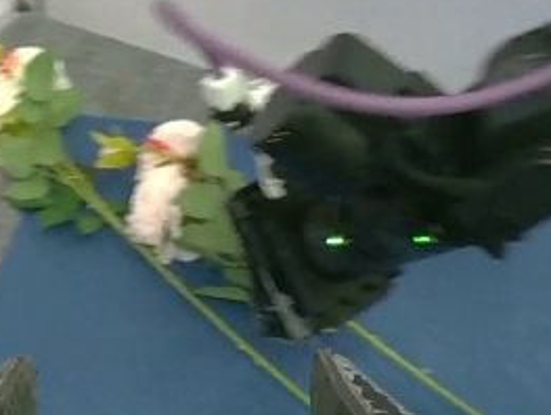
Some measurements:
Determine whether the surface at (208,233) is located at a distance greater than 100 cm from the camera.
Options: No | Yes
No
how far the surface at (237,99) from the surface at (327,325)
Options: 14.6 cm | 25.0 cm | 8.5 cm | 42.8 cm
14.6 cm
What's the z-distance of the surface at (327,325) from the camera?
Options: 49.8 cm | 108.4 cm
49.8 cm
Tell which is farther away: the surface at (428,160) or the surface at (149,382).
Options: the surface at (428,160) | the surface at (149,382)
the surface at (149,382)
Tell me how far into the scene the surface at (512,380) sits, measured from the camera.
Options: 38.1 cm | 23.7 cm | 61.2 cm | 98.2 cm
61.2 cm
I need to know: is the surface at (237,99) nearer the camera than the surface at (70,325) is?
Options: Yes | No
Yes
